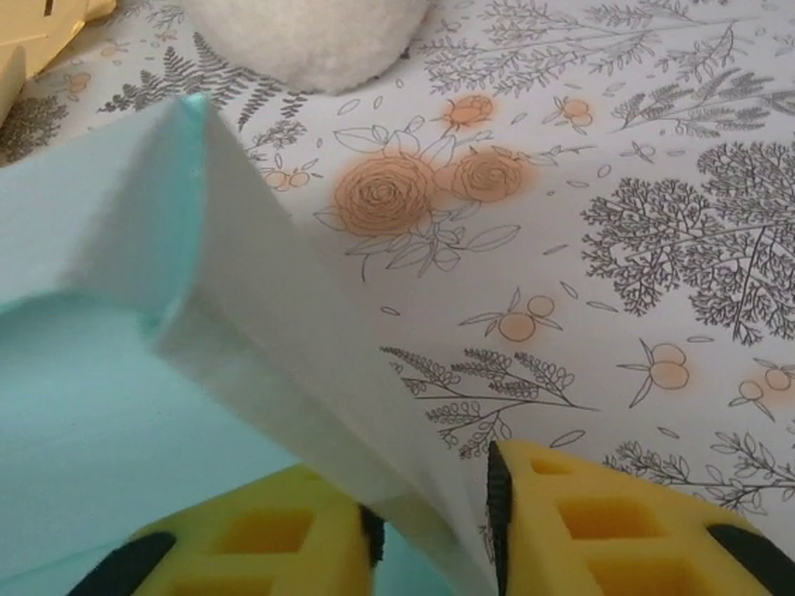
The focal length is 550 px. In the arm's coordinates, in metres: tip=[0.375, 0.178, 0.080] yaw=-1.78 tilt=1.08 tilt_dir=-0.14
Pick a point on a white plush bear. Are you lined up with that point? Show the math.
White plush bear: at (310, 3)
Spot straight below the gripper: (471, 536)
Gap right in the picture ≈ -0.046 m
Gap up in the picture ≈ 0.171 m
Picture right, in the arm's axes = (cos(yaw), sin(yaw)) = (cos(-1.78), sin(-1.78)) = (-0.208, -0.978)
Picture up, in the arm's axes = (-sin(yaw), cos(yaw)) = (0.978, -0.208)
Move = gap right × picture right + gap up × picture up = -0.046 × (-0.208, -0.978) + 0.171 × (0.978, -0.208) = (0.177, 0.009) m
Target = tip + move = (0.375, 0.178) + (0.177, 0.009) = (0.552, 0.187) m
Length of the move = √(0.177² + 0.009²) = 0.177 m
Lined up (within 0.02 m)? 0.177 ≥ 0.02, so no
